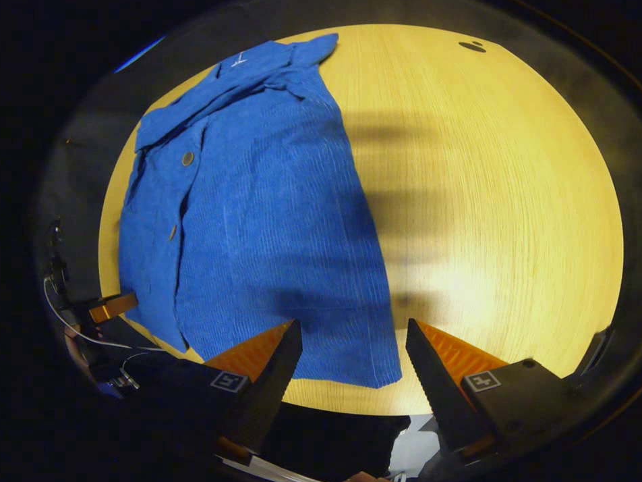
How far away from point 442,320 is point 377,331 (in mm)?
52

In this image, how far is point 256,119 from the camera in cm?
20.7

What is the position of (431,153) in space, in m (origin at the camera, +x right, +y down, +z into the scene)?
(0.090, -0.085, 0.150)

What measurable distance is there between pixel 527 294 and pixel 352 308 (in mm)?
152

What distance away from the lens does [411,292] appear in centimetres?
14.7

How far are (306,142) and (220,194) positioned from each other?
10.6cm

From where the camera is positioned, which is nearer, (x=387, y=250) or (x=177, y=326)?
(x=387, y=250)

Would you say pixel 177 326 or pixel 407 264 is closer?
pixel 407 264

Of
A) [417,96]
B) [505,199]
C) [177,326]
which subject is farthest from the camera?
[177,326]

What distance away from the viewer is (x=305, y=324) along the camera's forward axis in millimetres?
162

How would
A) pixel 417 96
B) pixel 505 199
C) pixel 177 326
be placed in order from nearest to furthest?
1. pixel 505 199
2. pixel 417 96
3. pixel 177 326

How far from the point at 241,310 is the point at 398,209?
0.170m

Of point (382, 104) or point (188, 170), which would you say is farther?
point (188, 170)

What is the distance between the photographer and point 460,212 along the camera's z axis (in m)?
0.139

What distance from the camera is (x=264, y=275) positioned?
0.179 metres

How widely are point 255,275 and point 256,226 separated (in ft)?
0.160

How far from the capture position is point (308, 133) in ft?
0.597

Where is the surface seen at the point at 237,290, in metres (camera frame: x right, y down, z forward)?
(-0.079, 0.051, 0.187)

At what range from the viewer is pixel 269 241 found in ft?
0.593

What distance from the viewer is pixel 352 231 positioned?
0.161 m

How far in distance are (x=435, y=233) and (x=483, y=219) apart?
0.146 ft

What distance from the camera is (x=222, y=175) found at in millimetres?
208

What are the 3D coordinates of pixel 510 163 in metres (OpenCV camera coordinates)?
(0.167, -0.083, 0.125)
